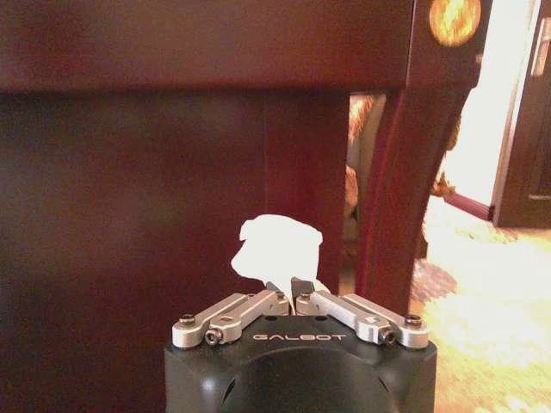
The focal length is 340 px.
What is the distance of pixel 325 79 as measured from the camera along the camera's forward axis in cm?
30.5
